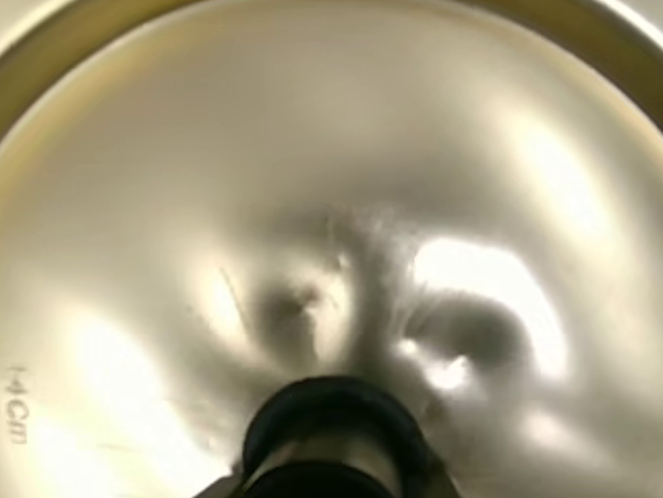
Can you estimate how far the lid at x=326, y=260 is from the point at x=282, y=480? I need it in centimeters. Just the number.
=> 5.6
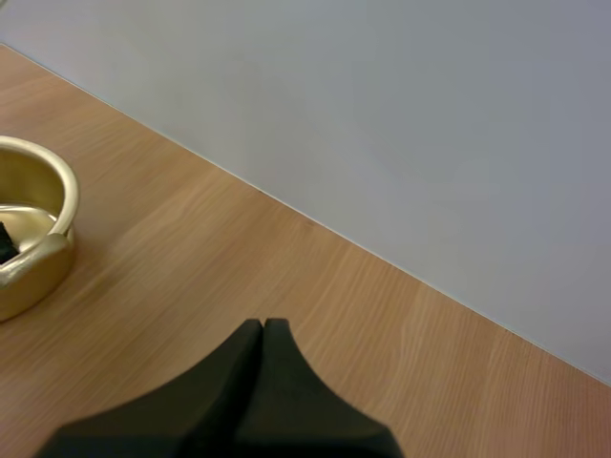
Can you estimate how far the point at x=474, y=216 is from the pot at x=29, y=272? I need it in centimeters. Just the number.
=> 33.6
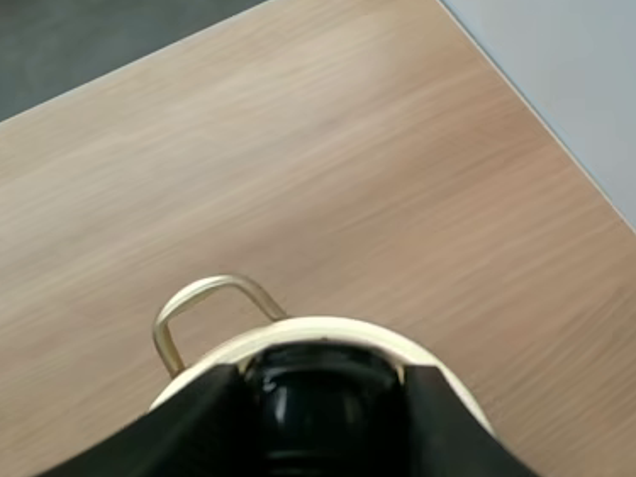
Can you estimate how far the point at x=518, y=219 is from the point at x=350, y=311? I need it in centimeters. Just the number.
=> 11.2
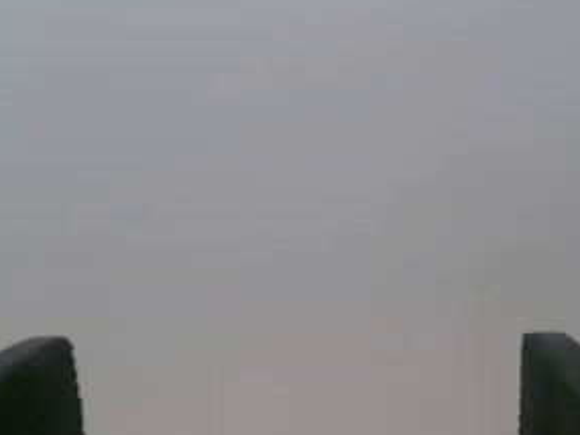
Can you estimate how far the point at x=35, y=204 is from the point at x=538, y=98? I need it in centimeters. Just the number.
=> 26.4
